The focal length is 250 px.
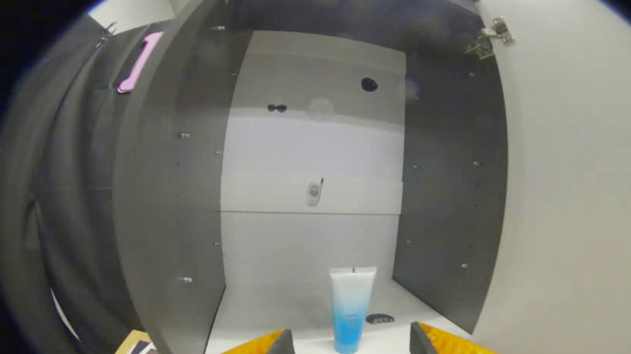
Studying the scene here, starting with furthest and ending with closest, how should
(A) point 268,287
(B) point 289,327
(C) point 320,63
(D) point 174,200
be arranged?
(C) point 320,63 → (A) point 268,287 → (B) point 289,327 → (D) point 174,200

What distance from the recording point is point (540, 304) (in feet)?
0.433

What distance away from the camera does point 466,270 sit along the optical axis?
28.0 cm

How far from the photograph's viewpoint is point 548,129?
0.162 m

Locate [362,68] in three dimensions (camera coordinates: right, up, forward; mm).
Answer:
(99, 295, 521)

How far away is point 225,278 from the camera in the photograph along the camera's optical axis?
0.439 m

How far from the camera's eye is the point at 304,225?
1.554ft

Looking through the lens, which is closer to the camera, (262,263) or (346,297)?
(346,297)

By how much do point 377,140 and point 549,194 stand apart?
0.379 meters

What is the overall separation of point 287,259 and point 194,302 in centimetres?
25.3

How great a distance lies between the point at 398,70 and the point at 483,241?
486mm

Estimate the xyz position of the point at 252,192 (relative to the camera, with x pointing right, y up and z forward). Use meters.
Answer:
(-0.121, -0.031, 0.461)

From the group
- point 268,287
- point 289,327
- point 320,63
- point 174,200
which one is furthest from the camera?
point 320,63

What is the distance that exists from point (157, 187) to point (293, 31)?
1.695 ft

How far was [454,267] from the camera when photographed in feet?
1.019

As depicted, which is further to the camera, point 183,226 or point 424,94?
point 424,94

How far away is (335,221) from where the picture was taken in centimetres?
48.4

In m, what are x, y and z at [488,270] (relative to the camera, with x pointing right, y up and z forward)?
(0.221, -0.131, 0.235)

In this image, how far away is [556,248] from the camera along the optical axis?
0.450ft

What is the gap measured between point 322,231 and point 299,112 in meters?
0.281

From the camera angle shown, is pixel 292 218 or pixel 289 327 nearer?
pixel 289 327

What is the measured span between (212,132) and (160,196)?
193 mm

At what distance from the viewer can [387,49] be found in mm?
527
